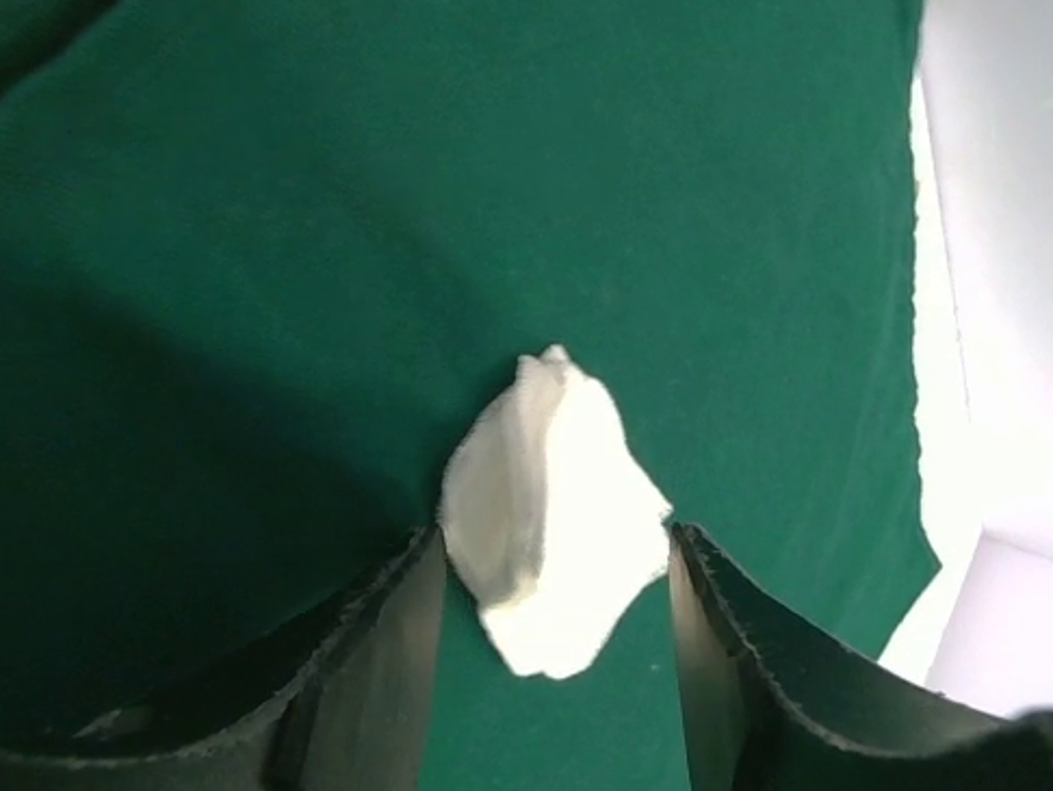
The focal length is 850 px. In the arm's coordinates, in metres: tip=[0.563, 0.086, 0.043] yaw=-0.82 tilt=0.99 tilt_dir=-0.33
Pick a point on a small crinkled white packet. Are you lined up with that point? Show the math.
Small crinkled white packet: at (551, 516)
Spot straight below the gripper: (471, 495)
Offset right in the picture ≈ 0.021 m
Offset up in the picture ≈ -0.016 m
Picture right, in the arm's axes = (cos(yaw), sin(yaw)) = (cos(-0.82), sin(-0.82)) = (0.682, -0.731)
Picture up, in the arm's axes = (-sin(yaw), cos(yaw)) = (0.731, 0.682)
Move = offset right * picture right + offset up * picture up = 0.021 * (0.682, -0.731) + (-0.016) * (0.731, 0.682) = (0.003, -0.026) m
Target = tip + move = (0.563, 0.086) + (0.003, -0.026) = (0.566, 0.060) m
Length of the move = sqrt(0.003^2 + (-0.026)^2) = 0.026 m
Lined up (within 0.02 m)? 0.026 >= 0.02, so no
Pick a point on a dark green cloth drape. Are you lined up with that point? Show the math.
Dark green cloth drape: at (280, 148)
Spot straight below the gripper: (471, 495)
Offset right in the picture ≈ -0.028 m
Offset up in the picture ≈ 0.066 m
Picture right, in the arm's axes = (cos(yaw), sin(yaw)) = (cos(-0.82), sin(-0.82)) = (0.682, -0.731)
Picture up, in the arm's axes = (-sin(yaw), cos(yaw)) = (0.731, 0.682)
Move = offset right * picture right + offset up * picture up = -0.028 * (0.682, -0.731) + 0.066 * (0.731, 0.682) = (0.029, 0.065) m
Target = tip + move = (0.563, 0.086) + (0.029, 0.065) = (0.592, 0.151) m
Length of the move = sqrt(0.029^2 + 0.065^2) = 0.071 m
Lined up (within 0.02 m)? 0.071 >= 0.02, so no
